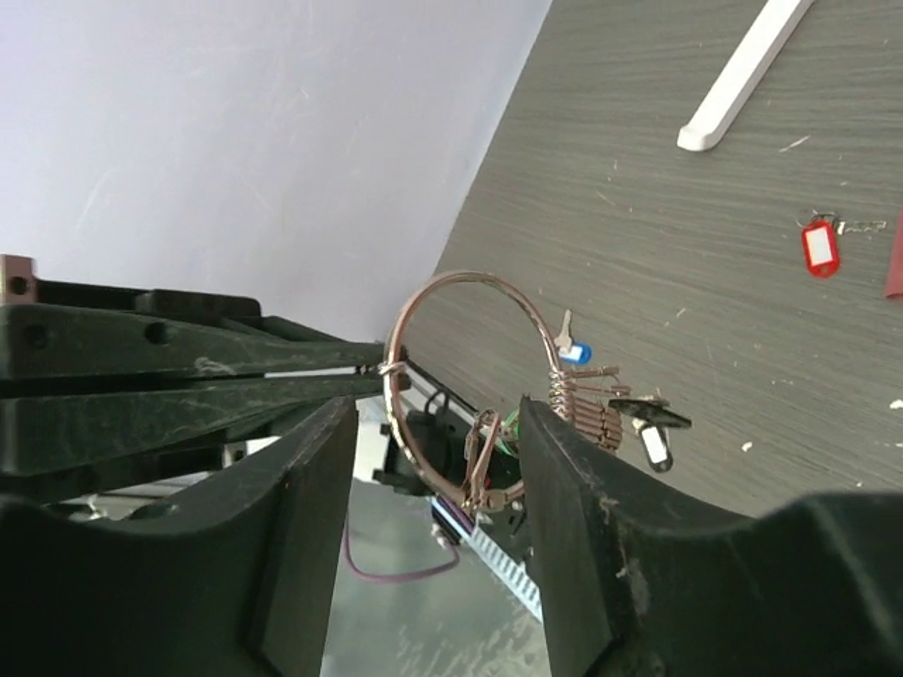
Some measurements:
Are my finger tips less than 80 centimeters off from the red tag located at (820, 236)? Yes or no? Yes
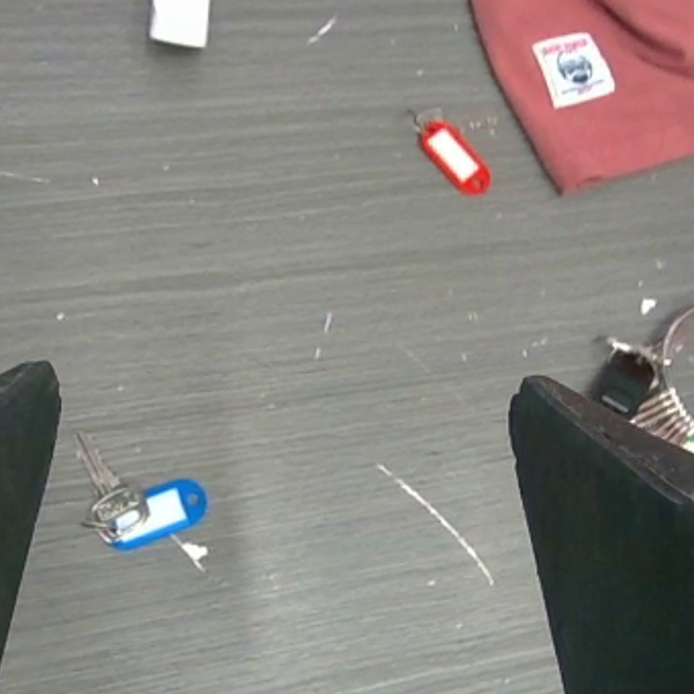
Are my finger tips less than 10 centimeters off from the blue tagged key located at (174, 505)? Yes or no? No
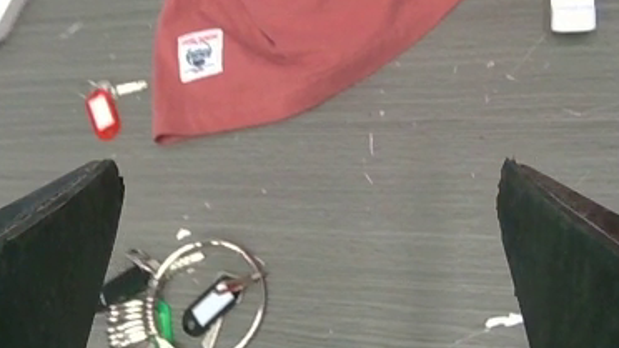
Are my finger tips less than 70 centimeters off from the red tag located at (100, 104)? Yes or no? Yes
